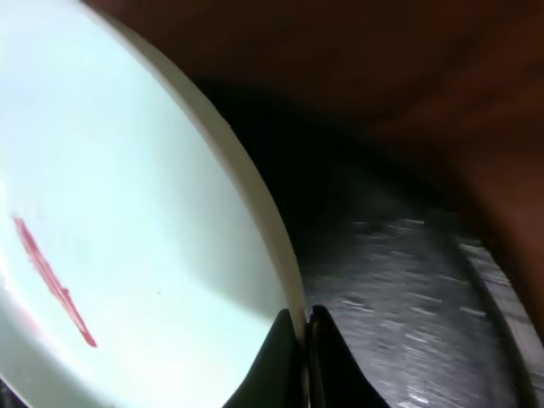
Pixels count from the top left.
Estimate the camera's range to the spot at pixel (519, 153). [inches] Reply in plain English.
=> Approximately 5.6 inches.
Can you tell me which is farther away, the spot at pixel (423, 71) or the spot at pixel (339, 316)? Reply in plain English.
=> Farther: the spot at pixel (339, 316)
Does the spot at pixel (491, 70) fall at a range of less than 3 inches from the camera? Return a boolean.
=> false
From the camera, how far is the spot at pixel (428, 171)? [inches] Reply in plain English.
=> Roughly 6.2 inches from the viewpoint.
